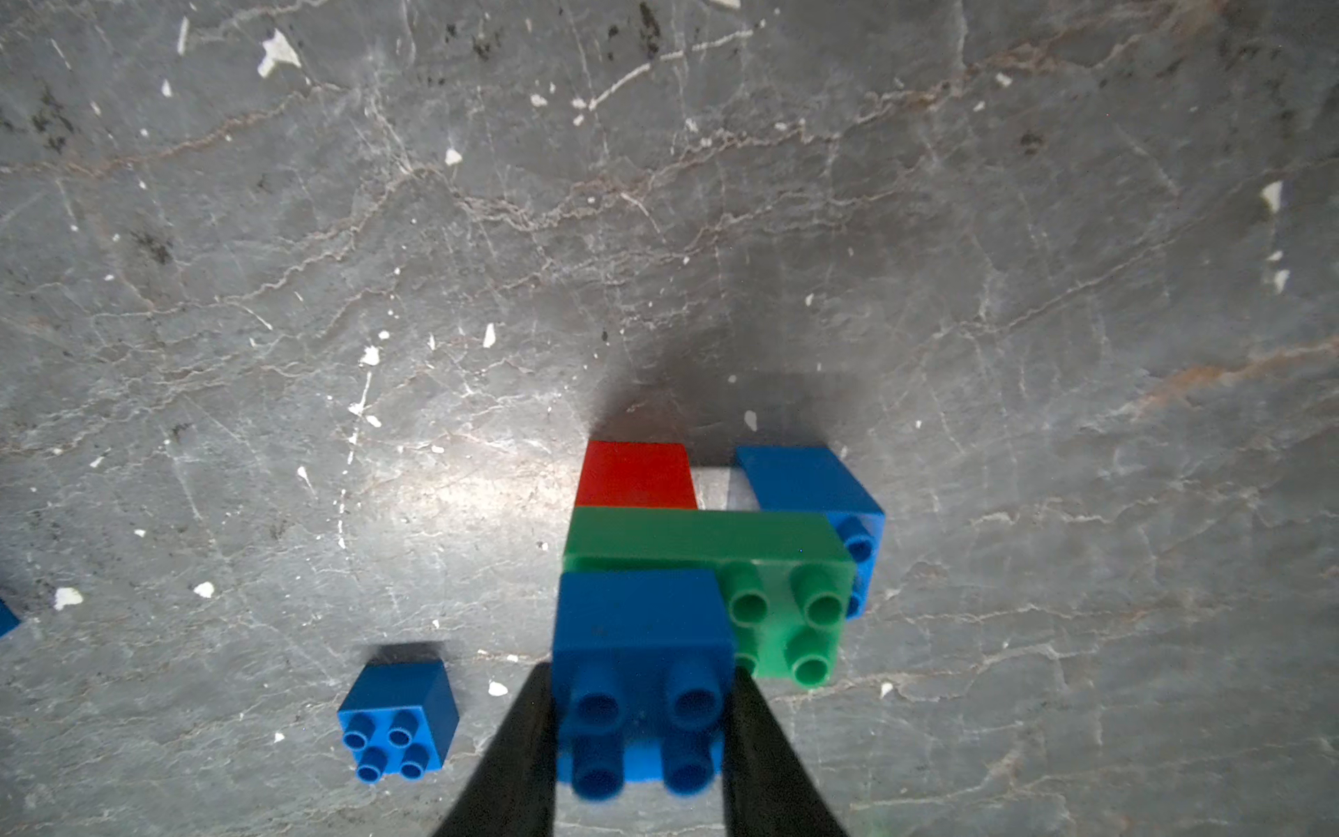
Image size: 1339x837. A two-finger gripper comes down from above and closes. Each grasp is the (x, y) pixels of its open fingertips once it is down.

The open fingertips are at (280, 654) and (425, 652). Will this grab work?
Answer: No

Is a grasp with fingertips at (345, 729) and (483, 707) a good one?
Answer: Yes

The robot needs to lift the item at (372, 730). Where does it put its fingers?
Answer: [[333, 719], [487, 706]]

